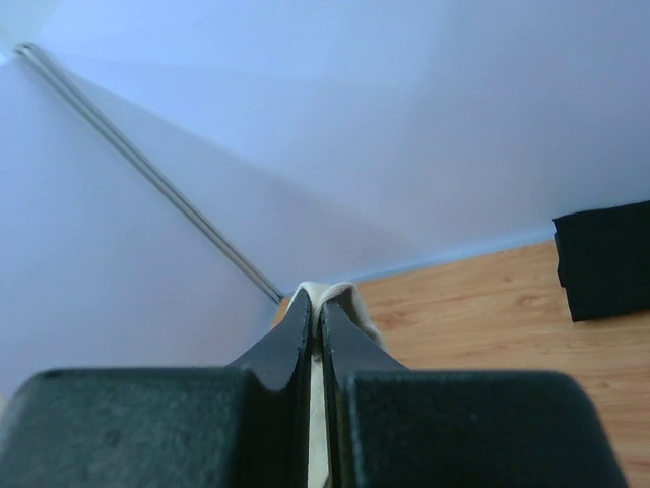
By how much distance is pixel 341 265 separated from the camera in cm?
114.4

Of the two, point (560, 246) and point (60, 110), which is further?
point (60, 110)

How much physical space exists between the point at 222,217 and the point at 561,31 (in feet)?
2.887

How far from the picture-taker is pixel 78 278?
2.871 ft

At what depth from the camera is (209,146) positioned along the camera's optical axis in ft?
3.128

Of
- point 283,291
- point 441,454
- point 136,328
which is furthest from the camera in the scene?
point 283,291

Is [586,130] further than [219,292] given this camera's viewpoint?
No

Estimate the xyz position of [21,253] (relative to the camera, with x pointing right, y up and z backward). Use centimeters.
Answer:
(-61.2, -2.3, -79.6)

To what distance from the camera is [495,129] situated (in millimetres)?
734

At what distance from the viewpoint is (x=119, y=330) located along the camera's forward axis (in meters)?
0.916

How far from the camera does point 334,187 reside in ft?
3.094

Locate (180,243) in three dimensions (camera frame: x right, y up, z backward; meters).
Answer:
(-0.394, -0.003, -1.103)

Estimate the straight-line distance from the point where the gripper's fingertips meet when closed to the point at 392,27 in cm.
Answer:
64.3

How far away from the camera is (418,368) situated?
0.806 meters

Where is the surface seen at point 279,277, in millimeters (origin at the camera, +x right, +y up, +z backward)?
(-131, -112, -1276)

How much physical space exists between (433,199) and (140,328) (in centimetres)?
76.4

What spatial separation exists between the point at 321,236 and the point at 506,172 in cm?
48.9

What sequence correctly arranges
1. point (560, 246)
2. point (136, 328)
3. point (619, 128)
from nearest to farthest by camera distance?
point (619, 128), point (560, 246), point (136, 328)

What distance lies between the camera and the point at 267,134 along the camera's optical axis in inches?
34.72

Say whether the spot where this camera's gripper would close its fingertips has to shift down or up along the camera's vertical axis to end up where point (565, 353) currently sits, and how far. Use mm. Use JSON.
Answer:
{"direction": "down", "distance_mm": 167}

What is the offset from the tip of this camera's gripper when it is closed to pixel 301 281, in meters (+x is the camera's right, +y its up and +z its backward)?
(-0.061, -0.103, -1.107)

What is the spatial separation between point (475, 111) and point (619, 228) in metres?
0.335

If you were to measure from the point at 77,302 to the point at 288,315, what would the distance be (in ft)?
3.031

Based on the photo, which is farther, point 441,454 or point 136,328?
point 136,328

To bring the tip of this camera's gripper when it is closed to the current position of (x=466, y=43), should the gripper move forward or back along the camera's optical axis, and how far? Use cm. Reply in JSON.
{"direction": "forward", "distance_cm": 49.2}

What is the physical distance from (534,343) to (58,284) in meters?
0.963

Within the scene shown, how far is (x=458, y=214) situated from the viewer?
2.954ft
